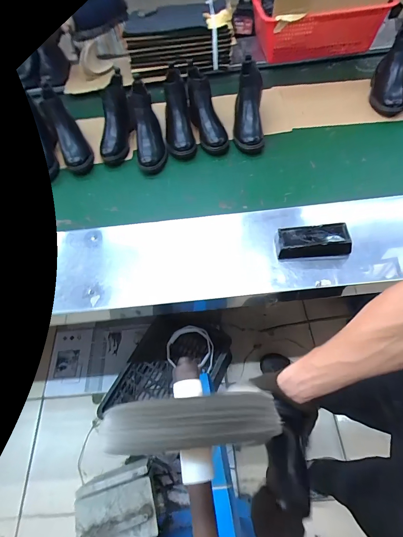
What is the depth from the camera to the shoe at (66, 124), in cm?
88.9
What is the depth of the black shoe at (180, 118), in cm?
91.8
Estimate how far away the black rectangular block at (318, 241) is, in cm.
65.8
